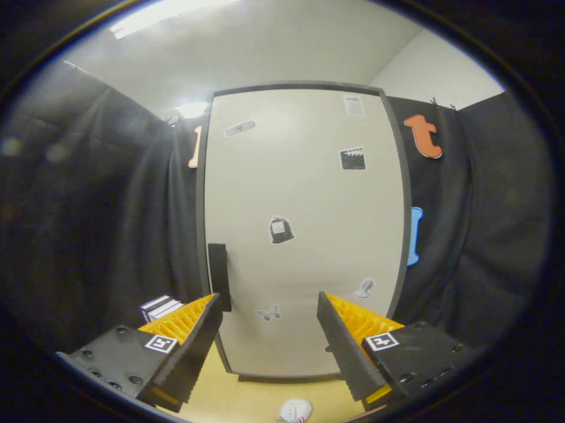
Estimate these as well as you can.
I'd like to know which is nearer the camera: point 276,258 or point 409,169. Format: JSON
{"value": "point 276,258"}
I'd like to know which is nearer the camera: point 393,137 or point 125,127. Format: JSON
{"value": "point 393,137"}
I'd like to know which is nearer the camera: point 196,122 or point 210,141. Format: JSON
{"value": "point 210,141"}
